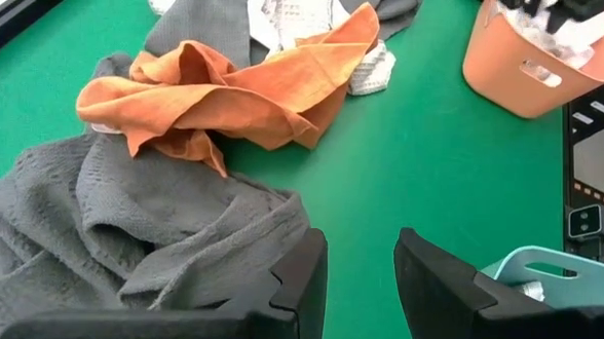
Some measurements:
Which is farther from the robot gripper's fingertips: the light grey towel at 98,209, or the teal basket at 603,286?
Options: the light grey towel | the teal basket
the teal basket
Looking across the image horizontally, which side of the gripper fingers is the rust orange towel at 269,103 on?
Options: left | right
left
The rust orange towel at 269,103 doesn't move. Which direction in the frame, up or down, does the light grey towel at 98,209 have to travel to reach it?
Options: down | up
up
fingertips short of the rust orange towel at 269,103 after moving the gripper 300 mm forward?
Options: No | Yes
No
